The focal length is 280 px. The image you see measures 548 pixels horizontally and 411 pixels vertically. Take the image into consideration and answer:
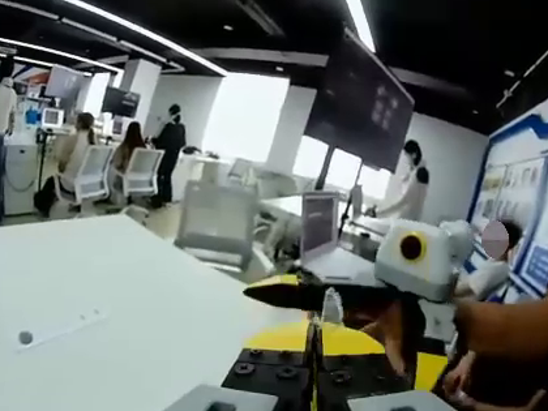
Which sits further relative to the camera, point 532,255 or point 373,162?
point 532,255

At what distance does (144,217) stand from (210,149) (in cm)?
276.5

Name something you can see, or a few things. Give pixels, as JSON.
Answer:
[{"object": "white table", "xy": [81, 283]}, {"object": "thin white strip", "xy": [61, 325]}]

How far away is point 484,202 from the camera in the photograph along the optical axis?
9.437 ft

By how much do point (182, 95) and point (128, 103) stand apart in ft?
9.26

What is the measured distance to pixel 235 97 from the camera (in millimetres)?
5353

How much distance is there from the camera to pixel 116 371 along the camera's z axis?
39.8cm

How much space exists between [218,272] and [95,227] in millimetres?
545

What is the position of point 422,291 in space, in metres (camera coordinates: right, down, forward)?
(0.126, 0.077, 0.208)

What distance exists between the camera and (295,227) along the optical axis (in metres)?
2.29

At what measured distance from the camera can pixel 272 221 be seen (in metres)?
2.43

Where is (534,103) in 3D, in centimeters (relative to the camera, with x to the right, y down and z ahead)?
(272.1, -107.8, 179.4)

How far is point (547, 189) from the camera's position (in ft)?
4.49

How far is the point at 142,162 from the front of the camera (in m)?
2.74

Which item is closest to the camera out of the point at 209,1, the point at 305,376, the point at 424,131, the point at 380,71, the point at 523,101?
the point at 305,376

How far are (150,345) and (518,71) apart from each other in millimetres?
3820

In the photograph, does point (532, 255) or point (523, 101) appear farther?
point (523, 101)

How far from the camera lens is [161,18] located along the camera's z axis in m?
3.35
